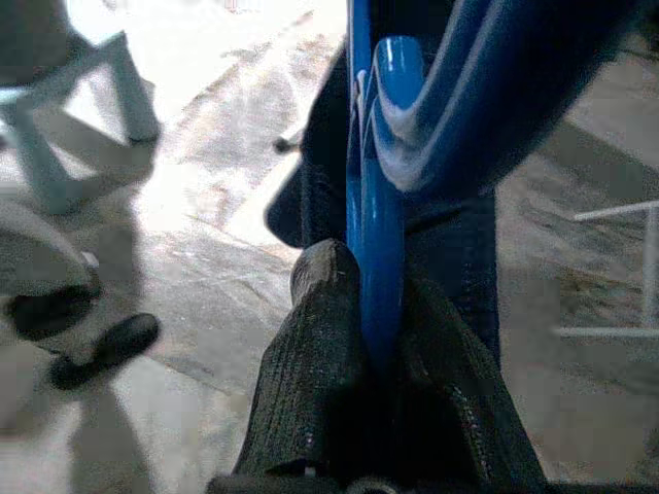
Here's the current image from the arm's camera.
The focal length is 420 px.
which nearer the surface at [230, 306] vs the surface at [176, 85]: the surface at [230, 306]
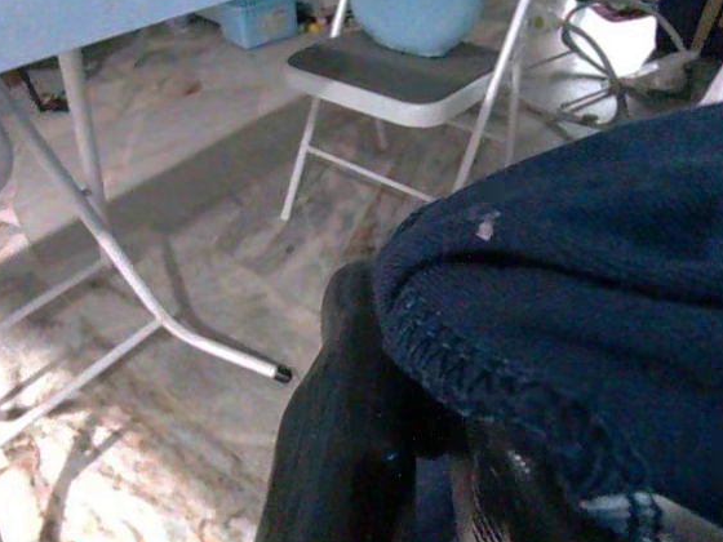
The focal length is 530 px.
which nearer the surface at [119, 307] vs the navy hem at [575, 343]: the navy hem at [575, 343]
